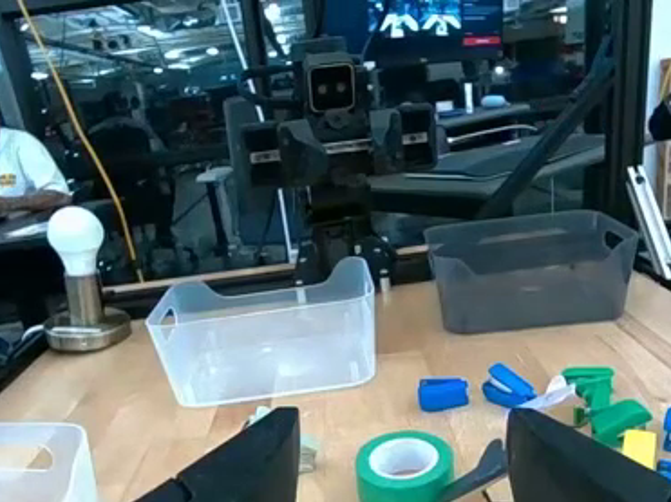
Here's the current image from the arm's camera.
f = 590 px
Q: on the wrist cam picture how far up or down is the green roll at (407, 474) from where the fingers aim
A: Roughly 15.7 centimeters down.
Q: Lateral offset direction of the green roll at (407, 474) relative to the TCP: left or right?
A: Right, no doubt.
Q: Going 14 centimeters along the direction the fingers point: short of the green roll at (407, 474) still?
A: Yes.
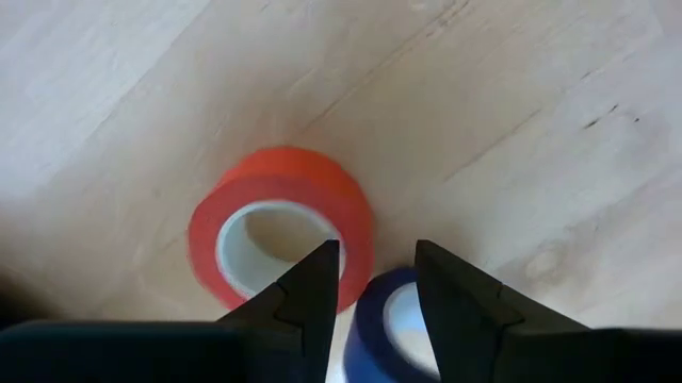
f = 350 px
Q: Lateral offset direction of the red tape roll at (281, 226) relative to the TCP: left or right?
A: Left, no doubt.
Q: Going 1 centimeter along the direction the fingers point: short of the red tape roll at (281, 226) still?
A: Yes.
